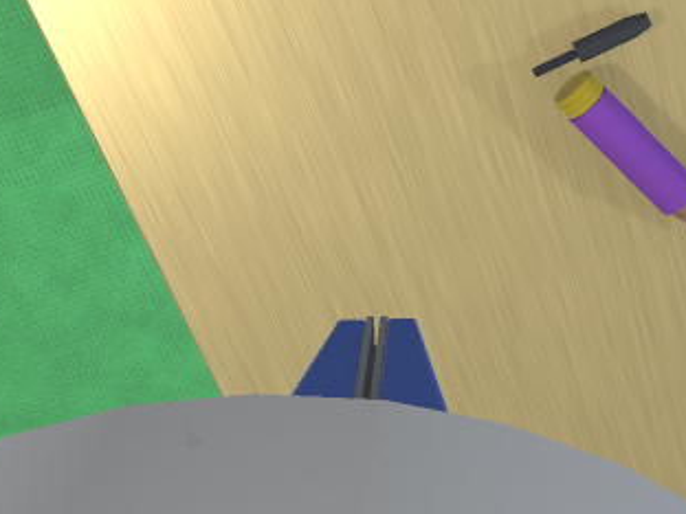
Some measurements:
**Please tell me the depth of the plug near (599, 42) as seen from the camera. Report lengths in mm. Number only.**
326

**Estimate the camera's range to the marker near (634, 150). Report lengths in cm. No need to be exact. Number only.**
33

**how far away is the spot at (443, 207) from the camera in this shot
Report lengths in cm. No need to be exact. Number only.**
37

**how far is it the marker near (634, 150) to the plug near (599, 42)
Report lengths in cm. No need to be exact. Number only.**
4

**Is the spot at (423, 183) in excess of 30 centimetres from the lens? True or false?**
True

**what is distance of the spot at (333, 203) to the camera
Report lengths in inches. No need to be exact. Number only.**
15

